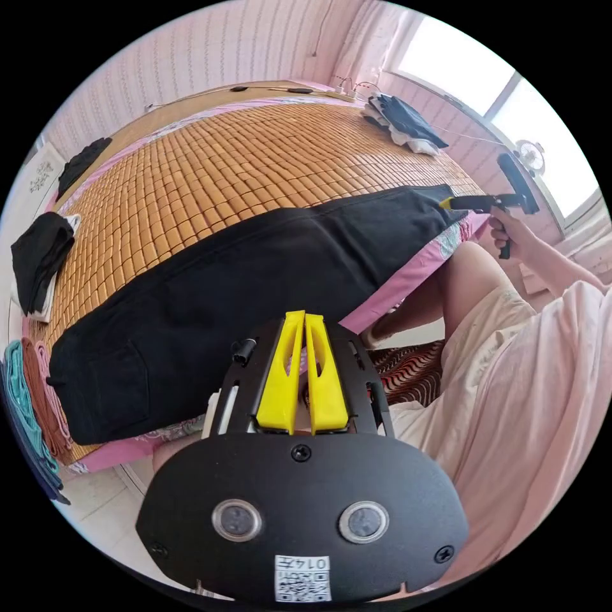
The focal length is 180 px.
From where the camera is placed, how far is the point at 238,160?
292mm

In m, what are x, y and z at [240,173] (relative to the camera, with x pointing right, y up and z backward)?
(-0.138, 0.282, -0.282)

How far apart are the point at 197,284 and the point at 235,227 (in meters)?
0.099

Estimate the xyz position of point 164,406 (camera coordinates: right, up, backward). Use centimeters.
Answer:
(-17.3, -11.3, -15.7)

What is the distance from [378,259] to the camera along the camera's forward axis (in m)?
0.256

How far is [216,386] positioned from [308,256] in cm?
20.0

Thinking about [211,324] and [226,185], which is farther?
[226,185]

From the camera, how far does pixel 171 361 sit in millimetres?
173

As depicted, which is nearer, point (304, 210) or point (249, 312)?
point (249, 312)

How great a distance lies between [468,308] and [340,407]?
0.353 meters

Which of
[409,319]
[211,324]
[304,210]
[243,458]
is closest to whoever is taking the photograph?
[243,458]

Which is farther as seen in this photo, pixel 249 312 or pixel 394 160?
pixel 394 160

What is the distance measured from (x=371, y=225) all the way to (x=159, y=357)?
36.5 centimetres

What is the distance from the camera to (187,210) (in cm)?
23.8

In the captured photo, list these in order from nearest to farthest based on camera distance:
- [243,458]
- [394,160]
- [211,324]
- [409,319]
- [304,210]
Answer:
[243,458], [211,324], [304,210], [394,160], [409,319]

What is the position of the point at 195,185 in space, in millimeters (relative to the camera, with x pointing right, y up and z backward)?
(-223, 252, -258)

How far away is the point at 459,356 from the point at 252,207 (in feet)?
1.364

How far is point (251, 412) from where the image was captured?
0.061 metres

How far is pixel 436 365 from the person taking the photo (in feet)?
0.916

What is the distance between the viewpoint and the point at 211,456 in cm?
4.2

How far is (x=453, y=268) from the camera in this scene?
34.6 cm

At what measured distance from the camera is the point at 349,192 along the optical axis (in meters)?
0.305

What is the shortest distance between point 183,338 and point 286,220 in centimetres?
21.3
